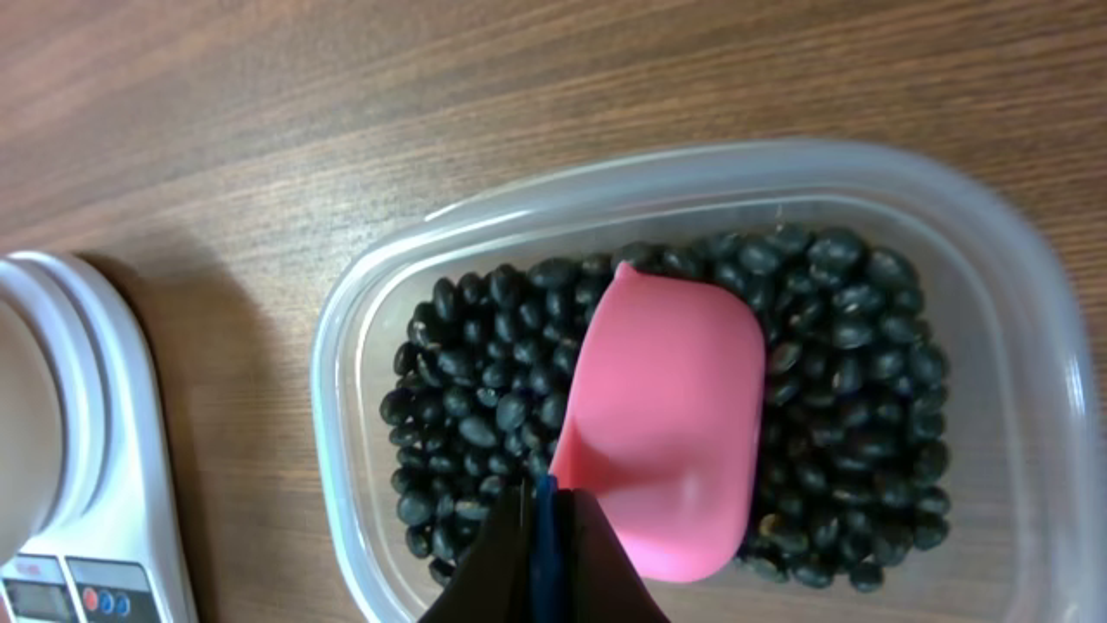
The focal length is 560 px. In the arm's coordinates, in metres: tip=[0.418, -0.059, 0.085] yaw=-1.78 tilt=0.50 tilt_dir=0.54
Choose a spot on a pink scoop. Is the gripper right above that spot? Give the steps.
Pink scoop: at (663, 421)
Going straight down, the gripper lands at: (589, 467)
Gap right in the image ≈ 0.013 m
Gap up in the image ≈ 0.009 m
Image right, in the arm's axes = (cos(yaw), sin(yaw)) = (cos(-1.78), sin(-1.78)) = (-0.208, -0.978)
Image up, in the arm's axes = (-sin(yaw), cos(yaw)) = (0.978, -0.208)
Move = gap right * image right + gap up * image up = 0.013 * (-0.208, -0.978) + 0.009 * (0.978, -0.208) = (0.006, -0.015) m
Goal = tip + move = (0.418, -0.059) + (0.006, -0.015) = (0.424, -0.074) m
Length of the move = sqrt(0.006^2 + (-0.015)^2) = 0.016 m
Lined up (within 0.02 m)? 0.016 < 0.02, so yes
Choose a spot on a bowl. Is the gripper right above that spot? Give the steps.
Bowl: at (1012, 571)
Going straight down, the gripper lands at: (589, 467)
Gap right in the image ≈ 0.101 m
Gap up in the image ≈ -0.041 m
Image right, in the arm's axes = (cos(yaw), sin(yaw)) = (cos(-1.78), sin(-1.78)) = (-0.208, -0.978)
Image up, in the arm's axes = (-sin(yaw), cos(yaw)) = (0.978, -0.208)
Move = gap right * image right + gap up * image up = 0.101 * (-0.208, -0.978) + (-0.041) * (0.978, -0.208) = (-0.061, -0.090) m
Goal = tip + move = (0.418, -0.059) + (-0.061, -0.090) = (0.357, -0.149) m
Length of the move = sqrt((-0.061)^2 + (-0.090)^2) = 0.109 m
Lined up (within 0.02 m)? 0.109 >= 0.02, so no
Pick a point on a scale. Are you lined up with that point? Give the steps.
Scale: at (97, 571)
Going straight down, the gripper lands at: (589, 467)
Gap right in the image ≈ -0.280 m
Gap up in the image ≈ -0.114 m
Image right, in the arm's axes = (cos(yaw), sin(yaw)) = (cos(-1.78), sin(-1.78)) = (-0.208, -0.978)
Image up, in the arm's axes = (-sin(yaw), cos(yaw)) = (0.978, -0.208)
Move = gap right * image right + gap up * image up = -0.280 * (-0.208, -0.978) + (-0.114) * (0.978, -0.208) = (-0.053, 0.298) m
Goal = tip + move = (0.418, -0.059) + (-0.053, 0.298) = (0.365, 0.239) m
Length of the move = sqrt((-0.053)^2 + 0.298^2) = 0.303 m
Lined up (within 0.02 m)? 0.303 >= 0.02, so no
